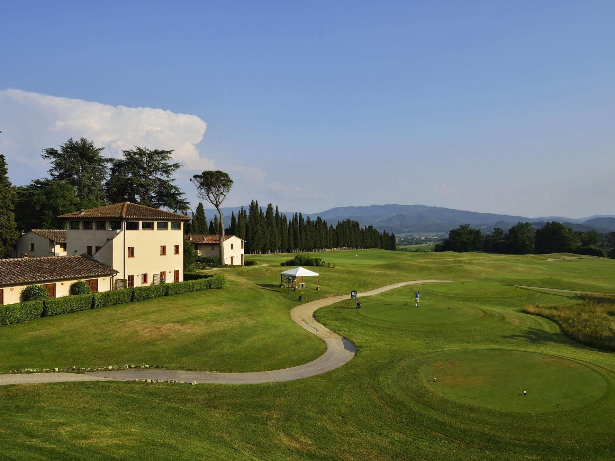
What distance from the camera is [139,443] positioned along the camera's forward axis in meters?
11.1

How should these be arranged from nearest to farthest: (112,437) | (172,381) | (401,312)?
(112,437) < (172,381) < (401,312)

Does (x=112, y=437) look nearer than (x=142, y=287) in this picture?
Yes

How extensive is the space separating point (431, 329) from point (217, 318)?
1751cm

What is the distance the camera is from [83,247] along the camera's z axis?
137 ft

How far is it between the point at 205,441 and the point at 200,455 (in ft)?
4.33

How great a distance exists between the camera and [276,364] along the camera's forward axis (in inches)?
908

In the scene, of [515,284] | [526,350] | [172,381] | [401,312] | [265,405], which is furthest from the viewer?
[515,284]

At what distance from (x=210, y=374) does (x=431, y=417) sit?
38.3 ft

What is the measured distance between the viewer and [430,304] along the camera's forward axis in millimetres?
40202

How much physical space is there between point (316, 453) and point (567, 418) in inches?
370

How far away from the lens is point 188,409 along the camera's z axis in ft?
50.0

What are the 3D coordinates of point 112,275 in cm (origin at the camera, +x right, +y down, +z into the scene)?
(-1942, 450, 3786)

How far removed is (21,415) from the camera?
12.7m

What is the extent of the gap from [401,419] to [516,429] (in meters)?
3.96

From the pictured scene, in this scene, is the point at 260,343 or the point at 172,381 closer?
the point at 172,381

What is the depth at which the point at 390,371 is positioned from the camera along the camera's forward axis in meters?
20.9

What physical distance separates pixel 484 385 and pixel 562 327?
20.9 m

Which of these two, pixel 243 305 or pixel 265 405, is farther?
pixel 243 305

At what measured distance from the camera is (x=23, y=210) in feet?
218

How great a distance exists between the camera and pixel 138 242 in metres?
41.2

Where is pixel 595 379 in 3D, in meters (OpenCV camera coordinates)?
(13.19, 6.84, 18.16)

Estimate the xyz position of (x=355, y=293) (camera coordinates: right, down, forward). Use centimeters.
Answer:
(499, 669, 4083)
